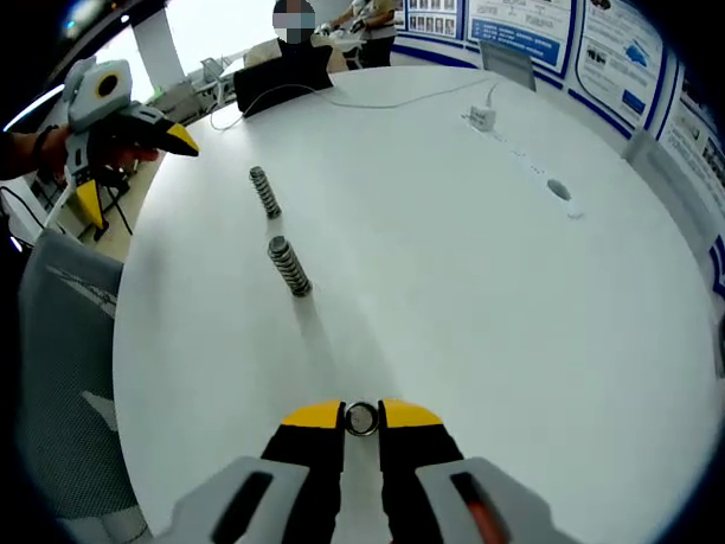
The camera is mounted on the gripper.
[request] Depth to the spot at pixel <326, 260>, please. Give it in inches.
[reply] 8.1 inches
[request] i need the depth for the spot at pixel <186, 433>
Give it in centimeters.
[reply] 12.9 centimeters
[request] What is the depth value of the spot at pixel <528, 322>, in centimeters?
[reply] 16.4 centimeters
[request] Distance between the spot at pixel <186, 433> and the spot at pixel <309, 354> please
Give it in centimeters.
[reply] 12.8 centimeters
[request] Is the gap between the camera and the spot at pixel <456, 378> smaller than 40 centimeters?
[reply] Yep
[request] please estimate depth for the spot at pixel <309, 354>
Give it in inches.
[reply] 6.5 inches
